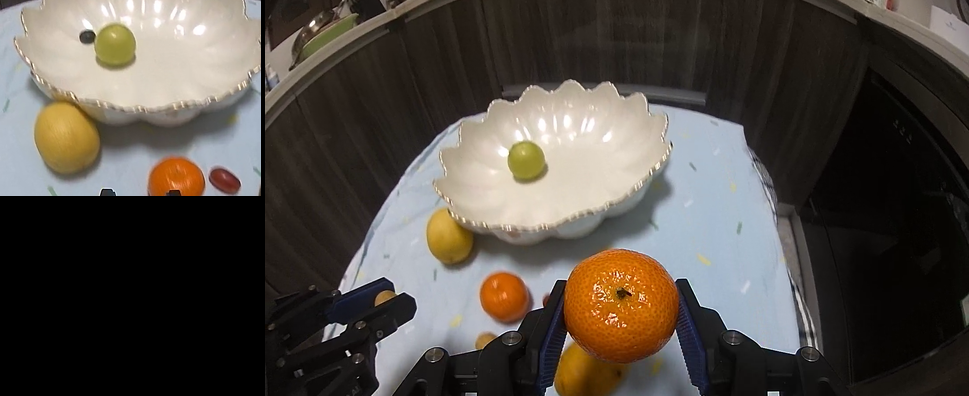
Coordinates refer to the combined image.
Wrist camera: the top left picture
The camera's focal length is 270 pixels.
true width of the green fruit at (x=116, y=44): 5 cm
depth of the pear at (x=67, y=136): 21 cm
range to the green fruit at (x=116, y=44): 29 cm
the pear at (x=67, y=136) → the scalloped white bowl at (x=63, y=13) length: 21 cm
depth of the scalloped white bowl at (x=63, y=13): 33 cm
